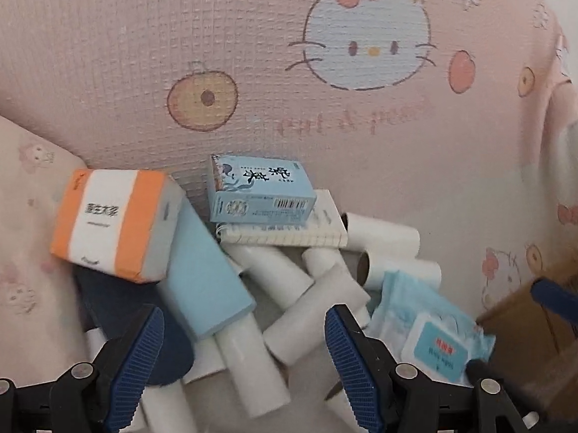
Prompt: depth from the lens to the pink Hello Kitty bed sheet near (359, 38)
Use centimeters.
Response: About 26.0 cm.

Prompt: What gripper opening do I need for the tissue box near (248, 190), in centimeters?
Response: About 6.5 cm.

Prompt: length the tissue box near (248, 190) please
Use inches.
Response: About 4.0 in.

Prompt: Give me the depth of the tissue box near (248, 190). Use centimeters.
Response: About 27.5 cm.

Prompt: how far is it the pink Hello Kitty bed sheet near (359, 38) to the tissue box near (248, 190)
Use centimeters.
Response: About 20.2 cm.

